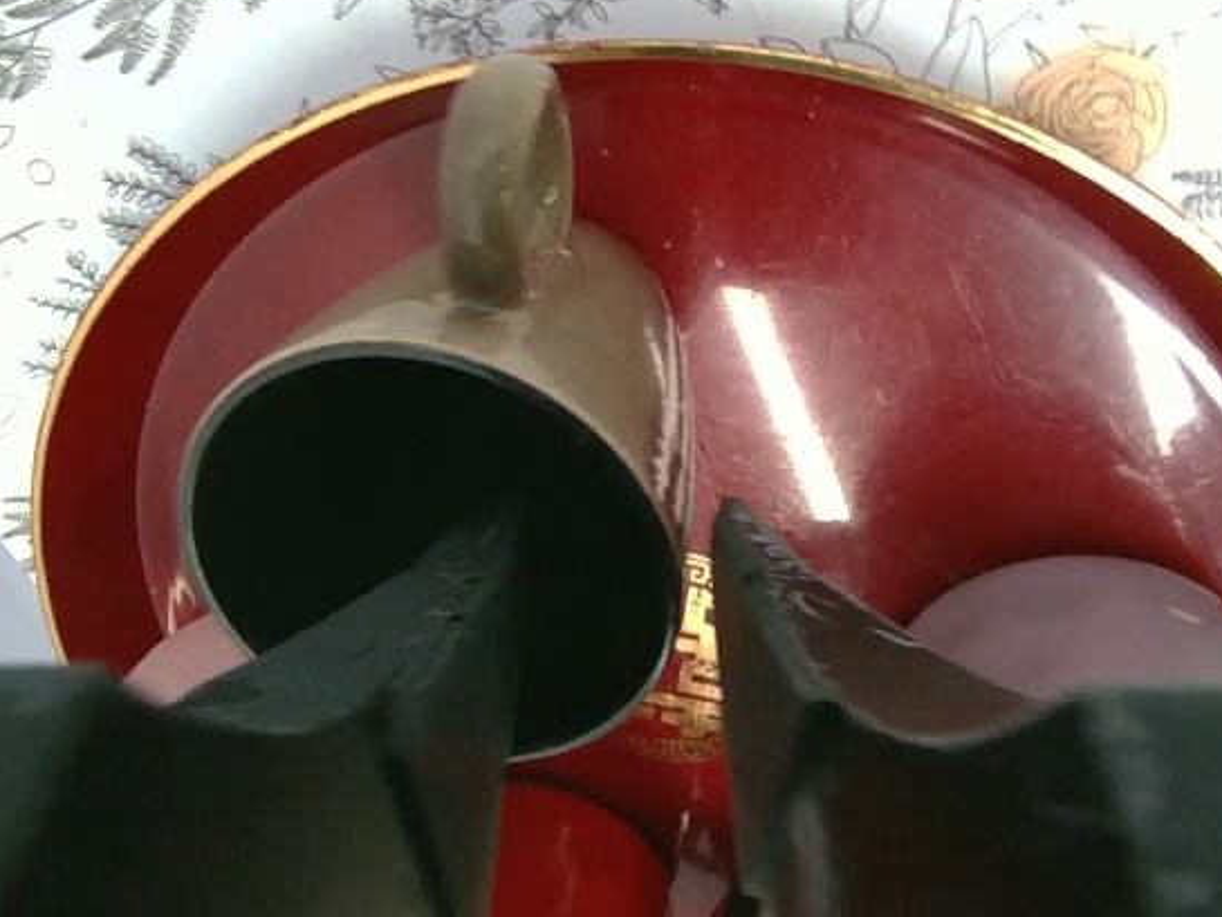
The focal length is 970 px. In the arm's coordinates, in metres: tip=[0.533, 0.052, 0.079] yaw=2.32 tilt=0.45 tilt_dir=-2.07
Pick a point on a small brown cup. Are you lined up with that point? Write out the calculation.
Small brown cup: at (337, 485)
Spot straight below the gripper: (616, 510)
Offset right in the image ≈ -0.043 m
Offset up in the image ≈ 0.004 m
Image right, in the arm's axes = (cos(yaw), sin(yaw)) = (cos(2.32), sin(2.32)) = (-0.681, 0.732)
Image up, in the arm's axes = (-sin(yaw), cos(yaw)) = (-0.732, -0.681)
Move = offset right × image right + offset up × image up = -0.043 × (-0.681, 0.732) + 0.004 × (-0.732, -0.681) = (0.026, -0.034) m
Goal = tip + move = (0.533, 0.052) + (0.026, -0.034) = (0.559, 0.018) m
Distance to move = √(0.026² + (-0.034)²) = 0.043 m
Lined up (within 0.02 m)? 0.043 ≥ 0.02, so no
